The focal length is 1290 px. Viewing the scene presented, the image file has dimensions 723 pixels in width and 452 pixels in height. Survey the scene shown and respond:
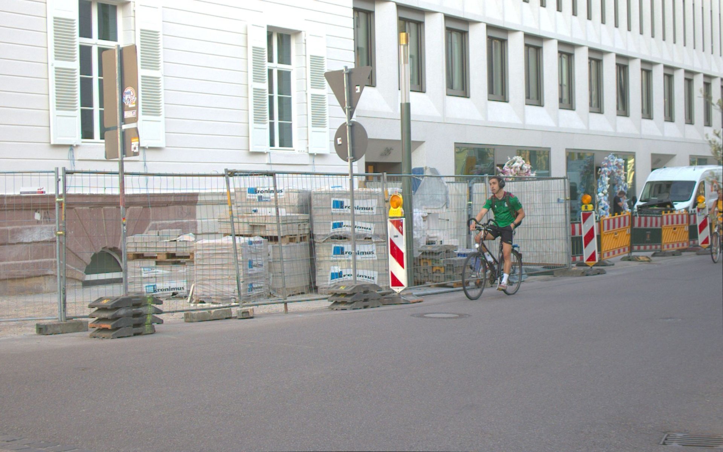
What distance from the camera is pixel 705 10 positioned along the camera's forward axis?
53.8m

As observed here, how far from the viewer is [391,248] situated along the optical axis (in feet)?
70.0

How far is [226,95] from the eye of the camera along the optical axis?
85.8ft

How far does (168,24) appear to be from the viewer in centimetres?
2456

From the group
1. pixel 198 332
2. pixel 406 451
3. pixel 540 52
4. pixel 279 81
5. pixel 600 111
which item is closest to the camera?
pixel 406 451

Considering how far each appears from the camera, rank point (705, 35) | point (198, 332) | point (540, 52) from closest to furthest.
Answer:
1. point (198, 332)
2. point (540, 52)
3. point (705, 35)

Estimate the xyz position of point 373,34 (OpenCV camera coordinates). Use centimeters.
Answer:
(37, -475, 3296)

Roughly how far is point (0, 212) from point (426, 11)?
16.1 m

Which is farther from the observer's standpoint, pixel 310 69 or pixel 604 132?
pixel 604 132

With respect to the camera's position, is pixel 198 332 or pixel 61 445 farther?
pixel 198 332

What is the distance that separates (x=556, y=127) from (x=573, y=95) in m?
1.81

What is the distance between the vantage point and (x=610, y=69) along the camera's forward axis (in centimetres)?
4591

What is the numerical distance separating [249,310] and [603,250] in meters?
11.4

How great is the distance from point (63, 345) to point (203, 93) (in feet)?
39.7

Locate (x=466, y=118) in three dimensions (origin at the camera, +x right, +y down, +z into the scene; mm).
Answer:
(2993, -2840, 35844)

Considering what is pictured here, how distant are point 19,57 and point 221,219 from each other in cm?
591

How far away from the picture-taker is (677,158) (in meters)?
51.4

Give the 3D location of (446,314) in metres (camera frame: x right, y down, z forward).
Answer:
(1.14, 1.21, 16.84)

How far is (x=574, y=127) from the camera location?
1659 inches

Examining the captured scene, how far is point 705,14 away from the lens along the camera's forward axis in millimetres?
53800

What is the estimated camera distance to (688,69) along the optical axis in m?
52.5

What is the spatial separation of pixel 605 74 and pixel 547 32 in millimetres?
5704

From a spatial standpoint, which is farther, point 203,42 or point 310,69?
point 310,69
